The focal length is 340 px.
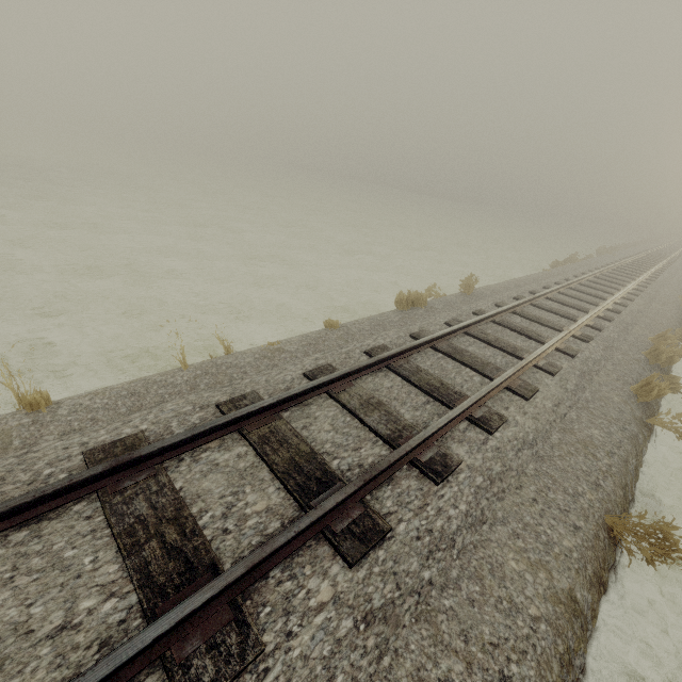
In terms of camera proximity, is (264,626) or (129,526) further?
(129,526)

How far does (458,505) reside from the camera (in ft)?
12.2

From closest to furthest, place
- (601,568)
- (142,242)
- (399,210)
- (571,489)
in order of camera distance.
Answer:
(601,568), (571,489), (142,242), (399,210)

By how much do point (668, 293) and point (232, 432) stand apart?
21.4 m

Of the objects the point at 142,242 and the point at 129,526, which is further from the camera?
the point at 142,242

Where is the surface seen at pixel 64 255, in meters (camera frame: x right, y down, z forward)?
(-8.86, -2.75, 10.93)

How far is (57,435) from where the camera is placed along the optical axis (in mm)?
3807

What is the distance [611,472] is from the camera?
4828 millimetres

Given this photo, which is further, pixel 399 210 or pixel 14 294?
pixel 399 210

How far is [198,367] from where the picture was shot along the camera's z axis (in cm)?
537

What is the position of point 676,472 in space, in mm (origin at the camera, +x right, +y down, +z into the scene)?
(6523, 2561, 6637)

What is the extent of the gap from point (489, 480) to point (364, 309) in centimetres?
793

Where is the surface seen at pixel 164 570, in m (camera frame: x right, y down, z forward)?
(-1.37, 1.78, 2.64)

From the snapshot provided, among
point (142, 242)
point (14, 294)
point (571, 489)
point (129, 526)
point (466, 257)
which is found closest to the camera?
point (129, 526)

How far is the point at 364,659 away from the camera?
2.50 m

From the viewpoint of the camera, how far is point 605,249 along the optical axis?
27078 millimetres

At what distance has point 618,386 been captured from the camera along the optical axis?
7070mm

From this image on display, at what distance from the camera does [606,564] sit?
3918 mm

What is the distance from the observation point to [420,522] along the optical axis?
3428 millimetres

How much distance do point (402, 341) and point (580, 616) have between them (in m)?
4.63

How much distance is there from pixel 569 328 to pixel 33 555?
1021cm

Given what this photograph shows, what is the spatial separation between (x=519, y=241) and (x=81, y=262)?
32362mm
